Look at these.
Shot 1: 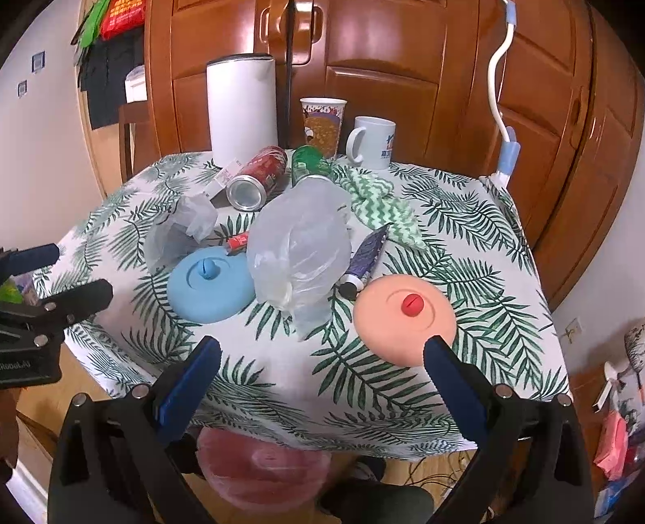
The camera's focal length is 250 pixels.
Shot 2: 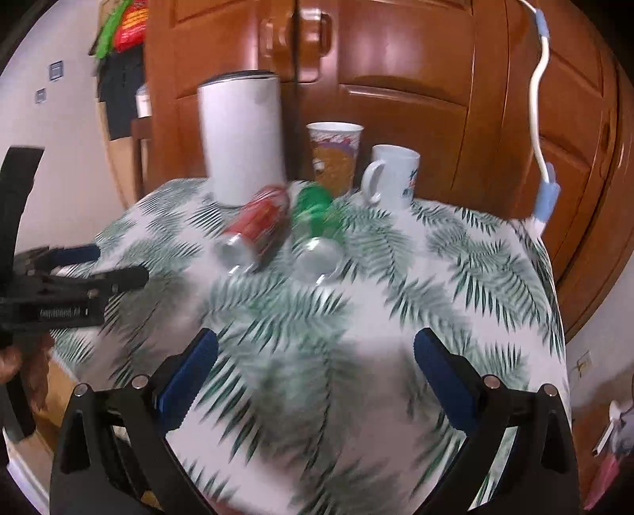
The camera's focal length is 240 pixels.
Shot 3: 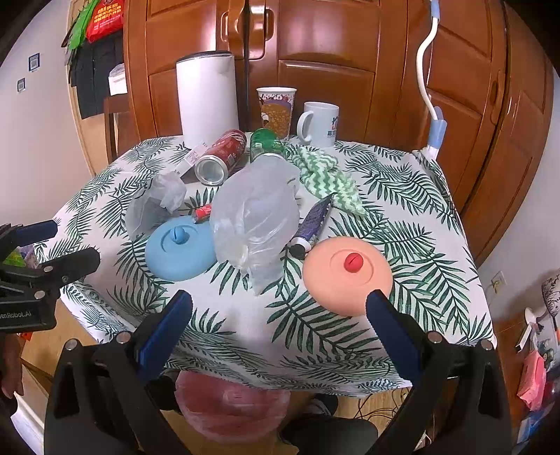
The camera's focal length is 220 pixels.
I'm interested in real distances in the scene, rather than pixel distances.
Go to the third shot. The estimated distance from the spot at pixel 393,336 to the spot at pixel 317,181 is 26.3 centimetres.
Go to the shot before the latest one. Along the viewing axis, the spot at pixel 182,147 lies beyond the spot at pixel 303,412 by 32.9 centimetres.
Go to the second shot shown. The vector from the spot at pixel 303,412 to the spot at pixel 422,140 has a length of 44.3 centimetres.
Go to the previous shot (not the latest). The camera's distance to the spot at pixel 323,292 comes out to 25.1 centimetres.
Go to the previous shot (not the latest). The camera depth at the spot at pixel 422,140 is 36.8 centimetres.
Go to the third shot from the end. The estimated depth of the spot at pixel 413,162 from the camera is 52.0 centimetres.
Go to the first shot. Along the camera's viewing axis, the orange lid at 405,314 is 20.1 centimetres out.
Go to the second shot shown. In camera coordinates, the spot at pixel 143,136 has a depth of 71.5 centimetres.
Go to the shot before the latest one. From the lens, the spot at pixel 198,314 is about 22.7 centimetres away.
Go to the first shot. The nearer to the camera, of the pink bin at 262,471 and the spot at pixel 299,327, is the spot at pixel 299,327.
